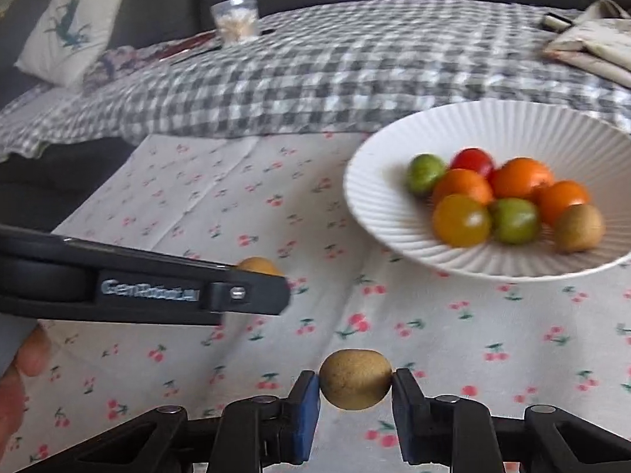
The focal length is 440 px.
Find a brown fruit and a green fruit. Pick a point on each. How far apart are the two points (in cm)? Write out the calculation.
Brown fruit: pixel (354, 376), depth ≈ 12.8 cm
Green fruit: pixel (518, 225), depth ≈ 23.8 cm
Offset in the image plane ≈ 10.9 cm
Depth offset = 23.8 − 12.8 = 11.0 cm
Straight-line distance = √(offset in the image plane² + depth offset²) = √(10.9² + 11.0²) = 15.5 cm
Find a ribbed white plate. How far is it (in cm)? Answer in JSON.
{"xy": [583, 148], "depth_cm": 29.1}
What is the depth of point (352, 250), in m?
0.286
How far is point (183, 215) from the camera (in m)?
0.375
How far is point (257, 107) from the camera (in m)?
0.451
